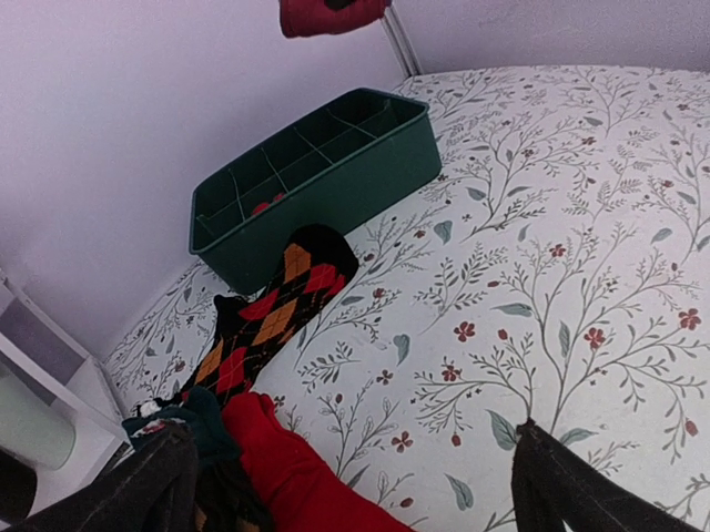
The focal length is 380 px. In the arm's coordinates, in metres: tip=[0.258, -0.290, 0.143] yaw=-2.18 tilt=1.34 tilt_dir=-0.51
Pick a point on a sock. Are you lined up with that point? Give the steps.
Sock: pixel (318, 263)
Spot straight below the gripper: (447, 521)
Error right in the image ~ -0.089 m
Error up in the image ~ 0.251 m
Image right, in the arm's axes = (cos(yaw), sin(yaw)) = (cos(-2.18), sin(-2.18)) = (-0.572, -0.820)
Image up, in the arm's axes = (-sin(yaw), cos(yaw)) = (0.820, -0.572)
Move = error right * image right + error up * image up = -0.089 * (-0.572, -0.820) + 0.251 * (0.820, -0.572) = (0.257, -0.071) m
Target = tip + move = (0.258, -0.290) + (0.257, -0.071) = (0.515, -0.361) m
Length of the move = sqrt(0.257**2 + (-0.071)**2) = 0.267 m
Lined up (within 0.02 m)? 0.267 >= 0.02, so no
